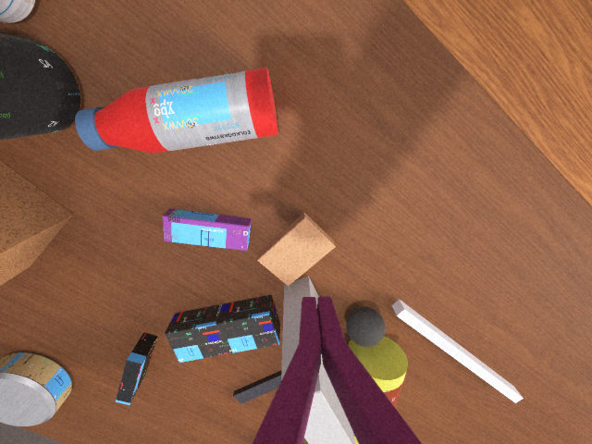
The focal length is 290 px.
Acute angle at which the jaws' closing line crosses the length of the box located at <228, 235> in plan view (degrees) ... 8
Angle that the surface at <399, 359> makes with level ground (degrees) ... 90
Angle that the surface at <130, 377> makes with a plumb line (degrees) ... 90
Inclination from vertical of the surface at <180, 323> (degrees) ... 0
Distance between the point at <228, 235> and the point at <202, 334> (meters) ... 0.11
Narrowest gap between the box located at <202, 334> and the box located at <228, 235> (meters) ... 0.07
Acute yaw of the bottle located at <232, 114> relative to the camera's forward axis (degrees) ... 85
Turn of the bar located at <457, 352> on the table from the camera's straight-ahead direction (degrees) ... 48
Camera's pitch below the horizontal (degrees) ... 67
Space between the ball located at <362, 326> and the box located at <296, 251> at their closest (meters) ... 0.07
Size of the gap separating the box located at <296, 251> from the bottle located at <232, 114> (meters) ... 0.08
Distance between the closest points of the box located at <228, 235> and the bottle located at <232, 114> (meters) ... 0.06
